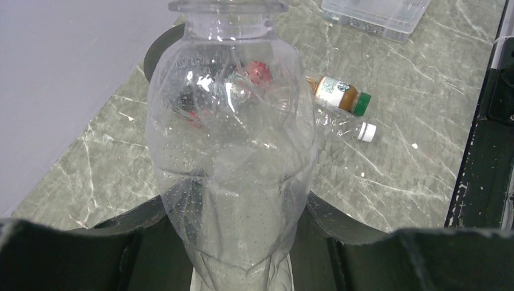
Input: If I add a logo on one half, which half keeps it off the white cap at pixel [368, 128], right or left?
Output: left
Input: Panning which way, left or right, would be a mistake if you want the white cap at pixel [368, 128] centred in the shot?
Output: left
